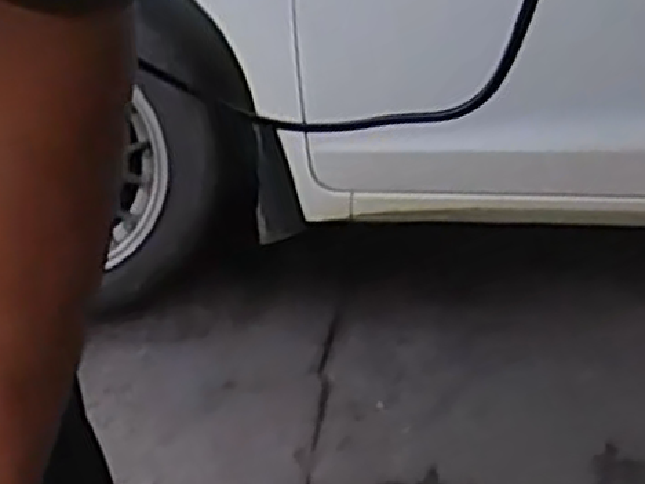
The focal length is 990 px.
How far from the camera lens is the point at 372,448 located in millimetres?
1430

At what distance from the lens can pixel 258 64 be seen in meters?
1.629

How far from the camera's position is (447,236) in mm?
2017

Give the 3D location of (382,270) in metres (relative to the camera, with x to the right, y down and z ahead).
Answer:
(0.120, 0.059, 1.969)

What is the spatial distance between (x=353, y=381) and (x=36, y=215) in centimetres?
138.4

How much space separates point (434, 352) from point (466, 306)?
0.567 ft

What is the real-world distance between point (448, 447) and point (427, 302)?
19.08 inches

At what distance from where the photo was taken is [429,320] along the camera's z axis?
1.836 m

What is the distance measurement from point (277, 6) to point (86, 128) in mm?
1353

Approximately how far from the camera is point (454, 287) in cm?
193.7

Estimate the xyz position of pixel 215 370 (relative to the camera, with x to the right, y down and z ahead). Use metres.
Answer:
(-0.178, 0.216, 1.665)

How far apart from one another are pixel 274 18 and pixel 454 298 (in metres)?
0.631

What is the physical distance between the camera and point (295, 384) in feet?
5.323

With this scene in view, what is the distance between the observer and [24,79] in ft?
0.969

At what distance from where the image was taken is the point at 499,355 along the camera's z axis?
1.762 m

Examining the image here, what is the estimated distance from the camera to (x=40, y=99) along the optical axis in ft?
0.966

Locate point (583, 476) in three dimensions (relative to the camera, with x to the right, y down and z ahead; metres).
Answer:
(0.373, 0.334, 1.376)

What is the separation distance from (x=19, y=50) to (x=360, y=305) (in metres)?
1.619
